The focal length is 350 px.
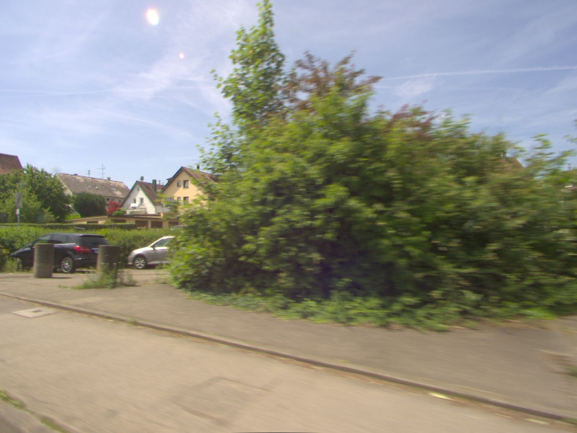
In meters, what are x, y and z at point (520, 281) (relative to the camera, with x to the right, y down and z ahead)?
(3.86, 1.05, 6.05)

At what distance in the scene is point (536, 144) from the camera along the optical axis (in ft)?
21.0

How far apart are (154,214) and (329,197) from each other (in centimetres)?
6146

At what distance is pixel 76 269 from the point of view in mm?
13097

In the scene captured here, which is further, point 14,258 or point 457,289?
point 14,258

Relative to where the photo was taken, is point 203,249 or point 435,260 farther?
point 203,249

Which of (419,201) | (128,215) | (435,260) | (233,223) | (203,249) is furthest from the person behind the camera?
(128,215)

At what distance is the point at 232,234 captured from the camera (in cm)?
714

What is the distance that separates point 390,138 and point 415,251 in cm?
206

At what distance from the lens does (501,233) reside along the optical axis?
20.5ft

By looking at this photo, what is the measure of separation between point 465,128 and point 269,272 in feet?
13.9

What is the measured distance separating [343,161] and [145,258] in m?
13.0

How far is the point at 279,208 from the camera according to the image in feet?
19.5

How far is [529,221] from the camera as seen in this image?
5.68m

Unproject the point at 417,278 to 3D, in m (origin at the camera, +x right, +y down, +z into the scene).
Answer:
(1.92, 0.88, 5.32)

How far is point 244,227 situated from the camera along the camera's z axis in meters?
6.61

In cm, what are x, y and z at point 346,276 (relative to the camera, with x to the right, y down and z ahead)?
(90, 92, 561)

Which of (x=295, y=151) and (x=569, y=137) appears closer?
(x=295, y=151)

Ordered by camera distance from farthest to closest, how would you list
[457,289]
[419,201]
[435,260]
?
[419,201]
[435,260]
[457,289]

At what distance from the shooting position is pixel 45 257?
10.1 meters

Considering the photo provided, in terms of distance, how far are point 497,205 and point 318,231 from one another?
2.75m

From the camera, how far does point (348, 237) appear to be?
5.88 meters

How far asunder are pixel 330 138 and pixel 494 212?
2.76 meters
